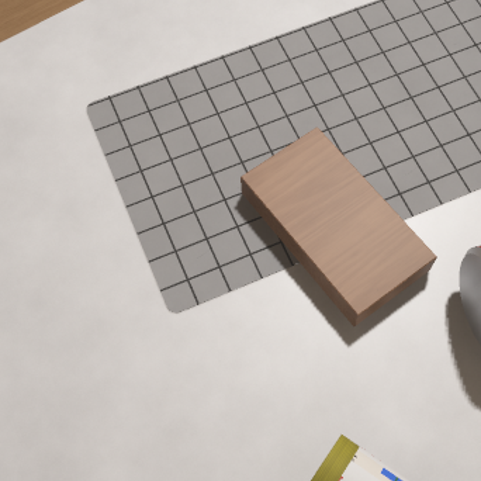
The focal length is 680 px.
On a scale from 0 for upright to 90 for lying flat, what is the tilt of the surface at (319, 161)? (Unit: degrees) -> 90
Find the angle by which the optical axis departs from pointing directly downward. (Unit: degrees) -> 25
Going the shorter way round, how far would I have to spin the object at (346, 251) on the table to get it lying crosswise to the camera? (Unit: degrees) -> 54
